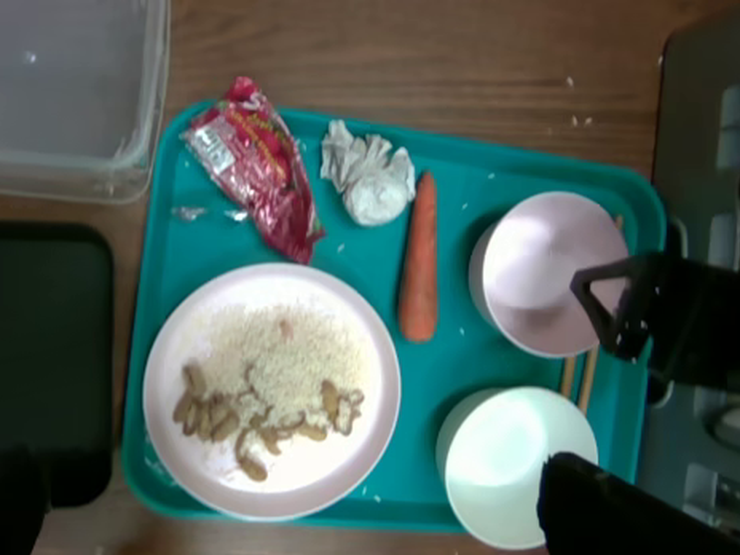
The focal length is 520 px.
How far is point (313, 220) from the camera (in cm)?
38.7
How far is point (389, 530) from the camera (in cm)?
40.8
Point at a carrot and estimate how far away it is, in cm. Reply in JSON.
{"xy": [418, 292], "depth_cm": 38.4}
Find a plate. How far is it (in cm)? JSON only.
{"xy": [319, 469], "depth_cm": 39.1}
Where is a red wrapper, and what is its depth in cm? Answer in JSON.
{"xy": [238, 137], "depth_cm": 37.0}
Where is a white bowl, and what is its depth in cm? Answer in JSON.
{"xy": [514, 425], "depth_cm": 39.8}
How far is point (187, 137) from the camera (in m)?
0.36
